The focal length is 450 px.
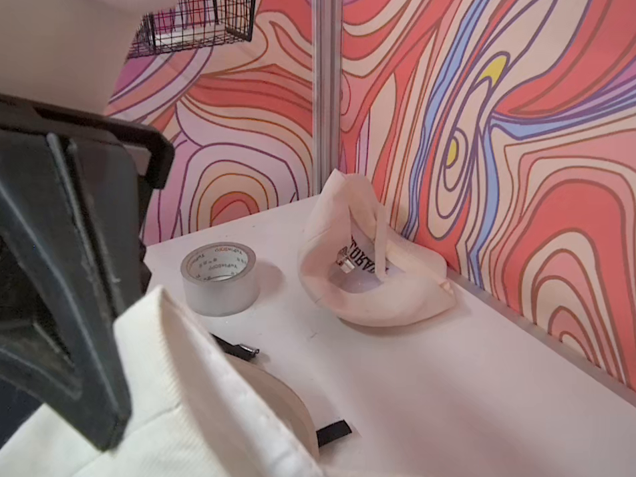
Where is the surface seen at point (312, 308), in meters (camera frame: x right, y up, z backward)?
(-0.010, -0.085, -0.563)

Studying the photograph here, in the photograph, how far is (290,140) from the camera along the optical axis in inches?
32.31

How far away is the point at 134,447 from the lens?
0.307 ft

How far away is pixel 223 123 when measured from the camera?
74.7cm

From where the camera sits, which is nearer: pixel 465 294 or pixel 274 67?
pixel 465 294

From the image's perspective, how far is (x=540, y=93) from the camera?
0.52 m

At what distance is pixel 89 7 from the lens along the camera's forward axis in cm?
12.5

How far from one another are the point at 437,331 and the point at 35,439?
0.47 meters

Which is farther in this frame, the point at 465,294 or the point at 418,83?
the point at 418,83

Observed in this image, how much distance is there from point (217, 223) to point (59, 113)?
67.3 cm

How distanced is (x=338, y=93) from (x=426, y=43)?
20.9 cm

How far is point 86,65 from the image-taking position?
0.14 m

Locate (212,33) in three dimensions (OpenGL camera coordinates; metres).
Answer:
(-0.136, 0.236, -0.573)

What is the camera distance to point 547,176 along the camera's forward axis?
52.7 cm

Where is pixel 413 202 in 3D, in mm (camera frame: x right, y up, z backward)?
(141, 48, -713)

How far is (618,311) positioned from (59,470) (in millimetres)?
526

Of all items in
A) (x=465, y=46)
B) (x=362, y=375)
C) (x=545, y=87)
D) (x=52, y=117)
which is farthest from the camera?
(x=465, y=46)

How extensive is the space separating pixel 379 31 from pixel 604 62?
1.063 feet

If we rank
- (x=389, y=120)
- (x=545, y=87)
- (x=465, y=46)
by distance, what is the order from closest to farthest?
(x=545, y=87), (x=465, y=46), (x=389, y=120)

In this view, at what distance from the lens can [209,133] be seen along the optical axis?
2.431 feet

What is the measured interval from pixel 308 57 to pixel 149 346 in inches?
29.77

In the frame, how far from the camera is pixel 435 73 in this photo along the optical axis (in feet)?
2.07

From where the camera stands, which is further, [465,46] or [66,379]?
[465,46]
